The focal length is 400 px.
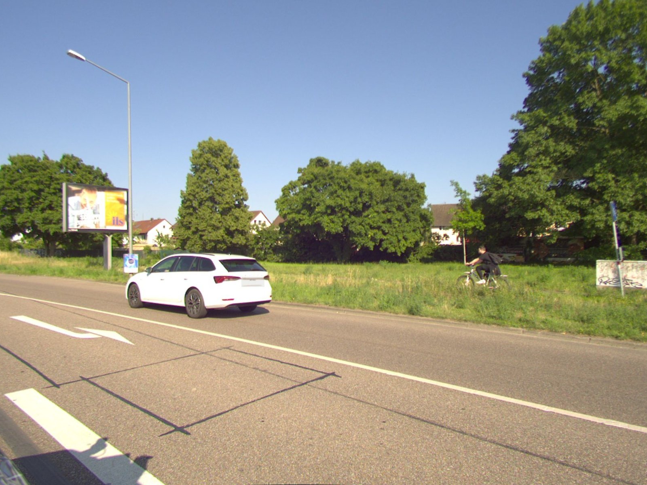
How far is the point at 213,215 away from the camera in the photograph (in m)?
49.0

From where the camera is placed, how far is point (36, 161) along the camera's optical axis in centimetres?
5113

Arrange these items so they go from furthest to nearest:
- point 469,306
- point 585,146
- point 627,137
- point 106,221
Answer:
point 585,146 → point 627,137 → point 106,221 → point 469,306

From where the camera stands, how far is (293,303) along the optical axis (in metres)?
8.33

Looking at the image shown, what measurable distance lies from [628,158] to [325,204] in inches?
891

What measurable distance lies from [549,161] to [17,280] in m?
37.6

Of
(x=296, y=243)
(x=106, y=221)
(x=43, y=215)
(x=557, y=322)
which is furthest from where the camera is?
(x=43, y=215)

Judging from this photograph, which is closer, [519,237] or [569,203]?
[569,203]

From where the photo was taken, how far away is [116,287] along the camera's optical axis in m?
17.3

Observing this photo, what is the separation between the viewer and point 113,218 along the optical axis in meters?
24.9

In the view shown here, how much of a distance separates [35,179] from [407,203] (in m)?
47.4

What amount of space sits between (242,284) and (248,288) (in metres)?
0.17

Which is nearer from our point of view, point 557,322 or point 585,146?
point 557,322

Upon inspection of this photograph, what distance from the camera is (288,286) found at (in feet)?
27.4

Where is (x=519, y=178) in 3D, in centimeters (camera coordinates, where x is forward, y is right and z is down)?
(3326, 1568, -497)

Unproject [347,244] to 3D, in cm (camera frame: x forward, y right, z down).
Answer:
(4239, 248, 17)

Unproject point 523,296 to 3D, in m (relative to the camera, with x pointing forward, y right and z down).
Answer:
(10.61, 5.09, 1.35)

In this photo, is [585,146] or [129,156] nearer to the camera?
[129,156]

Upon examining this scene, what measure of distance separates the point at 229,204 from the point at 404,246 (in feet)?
68.3

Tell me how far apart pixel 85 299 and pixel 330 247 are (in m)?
38.3

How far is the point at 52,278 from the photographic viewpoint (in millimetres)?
22148

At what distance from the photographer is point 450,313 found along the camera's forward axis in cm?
916

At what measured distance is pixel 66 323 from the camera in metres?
8.16
